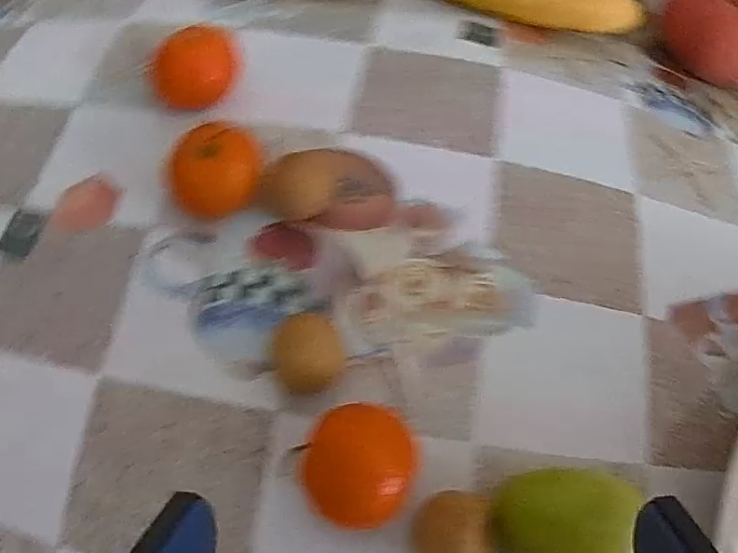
> Someone told to hand over the right one of the orange near [356, 469] and the green fruit near [563, 519], as seen in this photo, gives the orange near [356, 469]. Was that wrong?
Yes.
> Switching this landscape shot to portrait by rotating it 90 degrees to the right, is the green fruit near [563, 519] below or above the small brown fruit near [449, 528]?
Below.
